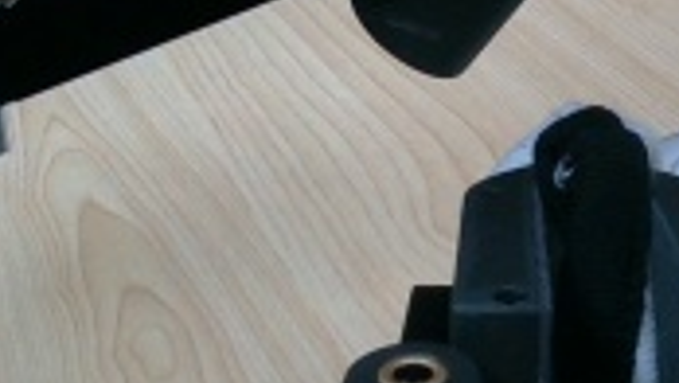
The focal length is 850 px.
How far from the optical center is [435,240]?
27.8 centimetres

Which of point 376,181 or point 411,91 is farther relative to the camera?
point 411,91

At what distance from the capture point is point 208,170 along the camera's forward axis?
1.114 feet

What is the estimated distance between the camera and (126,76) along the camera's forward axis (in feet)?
1.345

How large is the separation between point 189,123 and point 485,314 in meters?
0.305

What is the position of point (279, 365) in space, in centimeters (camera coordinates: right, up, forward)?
(-1.6, -5.1, 25.6)

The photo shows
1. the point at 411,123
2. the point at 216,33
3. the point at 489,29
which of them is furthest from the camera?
the point at 216,33

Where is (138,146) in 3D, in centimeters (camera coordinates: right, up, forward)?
(-7.9, 1.8, 36.4)

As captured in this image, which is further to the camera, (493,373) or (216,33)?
(216,33)

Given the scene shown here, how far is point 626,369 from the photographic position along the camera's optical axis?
0.284ft

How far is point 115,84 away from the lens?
1.340 feet

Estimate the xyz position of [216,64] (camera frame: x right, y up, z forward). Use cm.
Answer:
(-5.3, 5.7, 39.9)

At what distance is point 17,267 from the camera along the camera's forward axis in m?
0.324

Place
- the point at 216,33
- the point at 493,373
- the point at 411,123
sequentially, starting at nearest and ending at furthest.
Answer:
the point at 493,373, the point at 411,123, the point at 216,33

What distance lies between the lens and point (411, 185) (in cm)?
30.2

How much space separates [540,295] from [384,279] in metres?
0.196

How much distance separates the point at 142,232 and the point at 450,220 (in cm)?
11.2

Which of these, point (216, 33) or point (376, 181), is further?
point (216, 33)

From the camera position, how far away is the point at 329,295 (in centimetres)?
27.2

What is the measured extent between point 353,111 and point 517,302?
273 mm

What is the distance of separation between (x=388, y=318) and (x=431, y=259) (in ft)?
0.085

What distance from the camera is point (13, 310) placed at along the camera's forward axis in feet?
1.003

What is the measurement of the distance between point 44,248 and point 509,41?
0.197 metres
